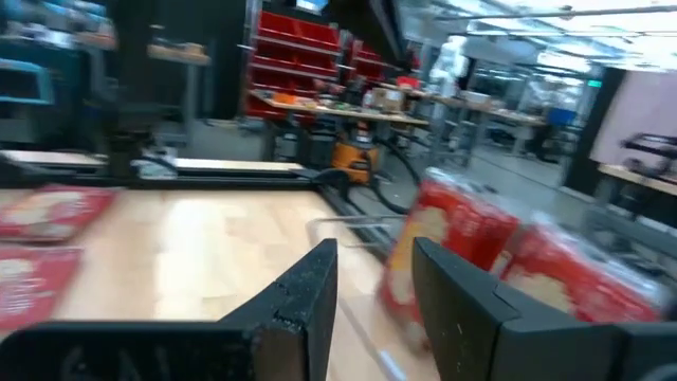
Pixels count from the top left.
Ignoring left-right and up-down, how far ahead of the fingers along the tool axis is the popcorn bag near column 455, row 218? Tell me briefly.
It's 8.2 inches.
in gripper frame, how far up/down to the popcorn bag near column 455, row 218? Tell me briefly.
You'd move 3.4 inches down.
